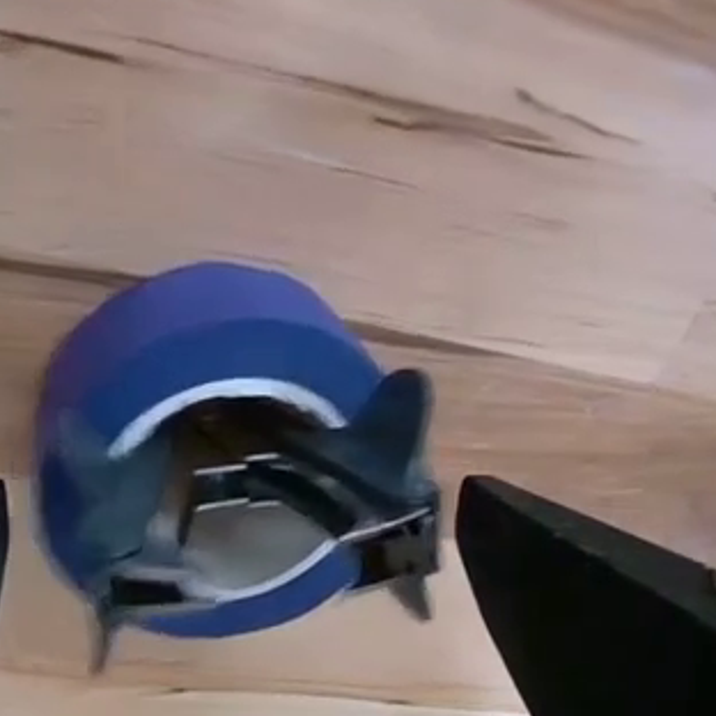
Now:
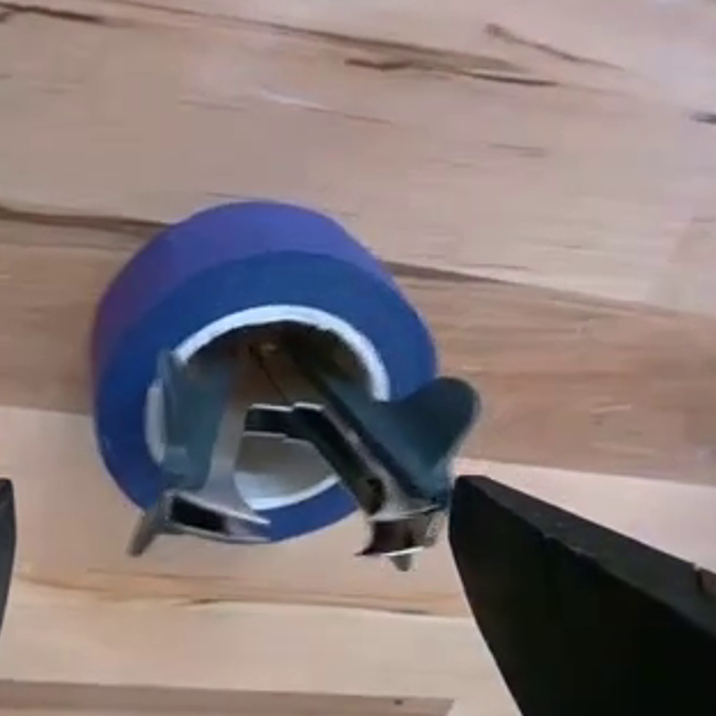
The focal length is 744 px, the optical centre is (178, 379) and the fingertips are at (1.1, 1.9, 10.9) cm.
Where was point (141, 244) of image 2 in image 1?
[106, 299]
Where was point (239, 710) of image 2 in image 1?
out of view
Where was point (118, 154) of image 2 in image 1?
[116, 203]
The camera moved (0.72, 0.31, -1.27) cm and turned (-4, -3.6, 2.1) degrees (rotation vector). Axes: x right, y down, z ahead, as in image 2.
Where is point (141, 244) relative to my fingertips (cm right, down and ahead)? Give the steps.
Match in image 1: (106, 299)
Lens distortion: small
Without the rotation = (106, 299) rotated by (4, 3.6, -2.1) degrees = (149, 248)
Parallax in x = 149 - 141 = 8 px, too small to triangulate
Estimated depth ≈ 13.9 cm
Right of the camera = (x - centre x) · depth / focal length = (141 - 178) · 13.9 / 744 = -0.7 cm
Down from the camera = (y - centre y) · depth / focal length = (244 - 379) · 13.9 / 744 = -2.5 cm
From the fingertips = (right, down, depth) - fingertips = (-0.7, -2.5, 13.9) - (1.1, 1.9, 10.9) = (-1.8, -4.4, 3.0) cm
Is that point where the fingertips would close? no
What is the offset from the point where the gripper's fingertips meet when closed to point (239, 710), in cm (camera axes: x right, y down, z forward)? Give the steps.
Match in image 1: out of view, so can't triangulate
Estimated depth ≈ 21.8 cm
Right of the camera = (x - centre x) · depth / focal length = (239 - 178) · 21.8 / 744 = 1.8 cm
Down from the camera = (y - centre y) · depth / focal length = (710 - 379) · 21.8 / 744 = 9.7 cm
From the fingertips = (right, down, depth) - fingertips = (1.8, 9.7, 21.8) - (1.1, 1.9, 10.9) = (0.7, 7.8, 10.9) cm
Is that point where the fingertips would close? no
